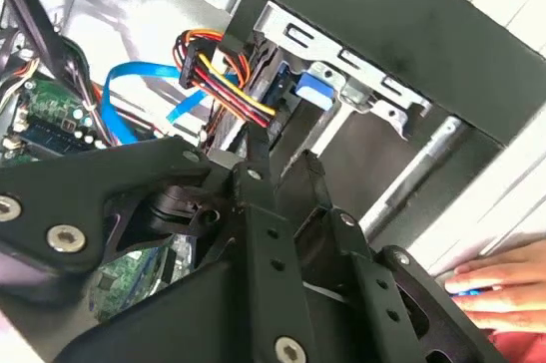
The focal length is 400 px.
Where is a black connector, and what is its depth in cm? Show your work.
Position in the image: (199, 46)
Endpoints: (189, 87), (203, 38)
Span in pixels = sqrt((203 - 189)**2 + (87 - 38)**2) = 51 px
Actual span ~ 2.4 cm
Distance from the camera = focal length * actual span / span in pixels = 400 * 2.4 / 51 = 18.8 cm
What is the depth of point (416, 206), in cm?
18.9
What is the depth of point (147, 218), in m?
0.103
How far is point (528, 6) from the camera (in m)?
0.312
